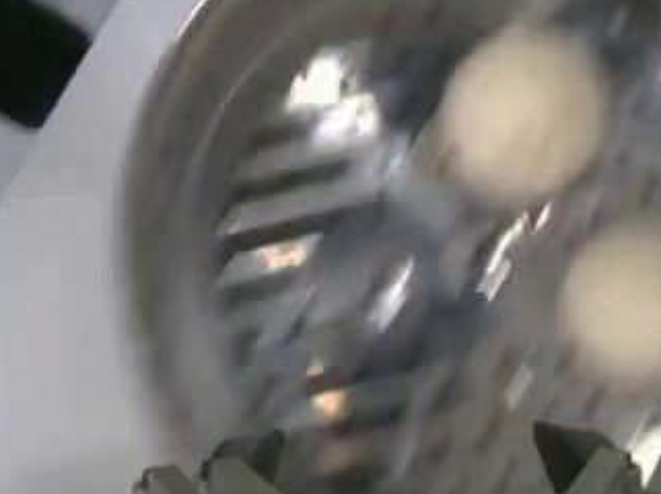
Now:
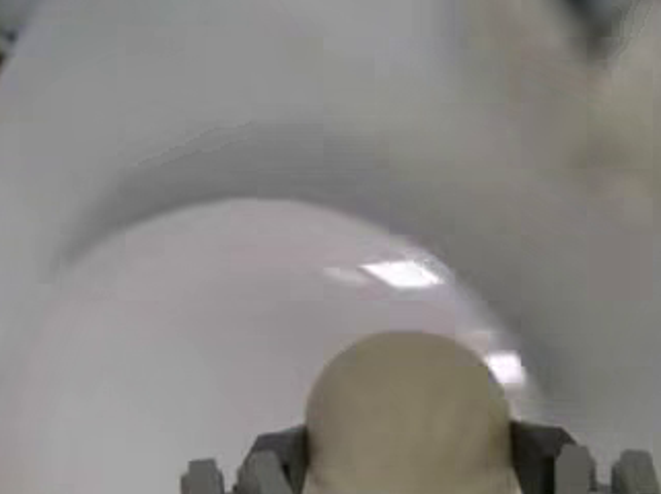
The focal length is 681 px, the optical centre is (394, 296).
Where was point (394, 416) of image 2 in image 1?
out of view
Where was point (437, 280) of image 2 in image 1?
out of view
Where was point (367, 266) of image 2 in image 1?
out of view
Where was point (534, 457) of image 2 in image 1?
on the gripper
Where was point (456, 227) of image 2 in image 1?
out of view
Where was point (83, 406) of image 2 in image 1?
out of view
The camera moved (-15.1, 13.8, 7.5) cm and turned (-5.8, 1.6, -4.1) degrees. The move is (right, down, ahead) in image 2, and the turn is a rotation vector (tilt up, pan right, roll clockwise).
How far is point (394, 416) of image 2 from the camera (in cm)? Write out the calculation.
In image 1: out of view, so can't triangulate
Estimated depth ≈ 23.3 cm
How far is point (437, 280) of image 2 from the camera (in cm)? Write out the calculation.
In image 1: out of view, so can't triangulate
Estimated depth ≈ 37.2 cm
